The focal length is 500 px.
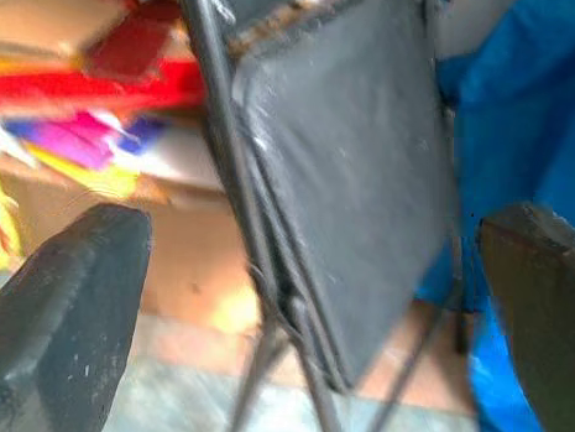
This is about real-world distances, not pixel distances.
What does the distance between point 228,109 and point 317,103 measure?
13.1 centimetres

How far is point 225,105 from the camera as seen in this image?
0.364 meters

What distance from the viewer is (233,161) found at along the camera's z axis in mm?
386

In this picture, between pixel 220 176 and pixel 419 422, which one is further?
pixel 419 422

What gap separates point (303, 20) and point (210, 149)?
157mm

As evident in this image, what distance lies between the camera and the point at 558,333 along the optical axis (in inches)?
3.04

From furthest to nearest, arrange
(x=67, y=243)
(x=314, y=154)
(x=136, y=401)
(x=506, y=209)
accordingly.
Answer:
(x=136, y=401) → (x=314, y=154) → (x=506, y=209) → (x=67, y=243)

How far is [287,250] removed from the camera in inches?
17.97

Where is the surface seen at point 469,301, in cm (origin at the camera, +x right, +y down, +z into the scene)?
(32.3, 15.0, 90.1)

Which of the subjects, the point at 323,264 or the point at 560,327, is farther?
the point at 323,264

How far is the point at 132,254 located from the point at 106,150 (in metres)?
0.410

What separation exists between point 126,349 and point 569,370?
7.3 cm

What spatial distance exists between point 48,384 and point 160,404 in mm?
858

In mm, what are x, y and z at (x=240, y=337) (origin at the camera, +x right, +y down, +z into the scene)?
(-86, 222, 936)

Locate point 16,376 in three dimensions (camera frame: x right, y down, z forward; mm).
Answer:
(-30, 18, 56)

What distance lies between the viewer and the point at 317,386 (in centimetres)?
52.5

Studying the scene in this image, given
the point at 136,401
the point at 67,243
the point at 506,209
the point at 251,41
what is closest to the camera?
the point at 67,243

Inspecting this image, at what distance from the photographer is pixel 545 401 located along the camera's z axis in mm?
83

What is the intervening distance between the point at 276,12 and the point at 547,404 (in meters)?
0.379

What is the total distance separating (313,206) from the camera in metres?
0.475

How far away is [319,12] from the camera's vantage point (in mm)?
483

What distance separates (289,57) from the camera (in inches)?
17.29

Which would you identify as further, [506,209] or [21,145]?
[21,145]
